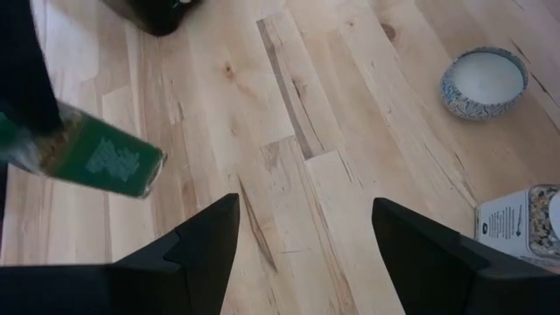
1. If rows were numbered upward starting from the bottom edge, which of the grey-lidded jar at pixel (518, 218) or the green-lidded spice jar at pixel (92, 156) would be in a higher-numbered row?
the green-lidded spice jar
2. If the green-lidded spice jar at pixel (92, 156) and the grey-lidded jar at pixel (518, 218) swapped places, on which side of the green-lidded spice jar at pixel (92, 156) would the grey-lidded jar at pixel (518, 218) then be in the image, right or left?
left
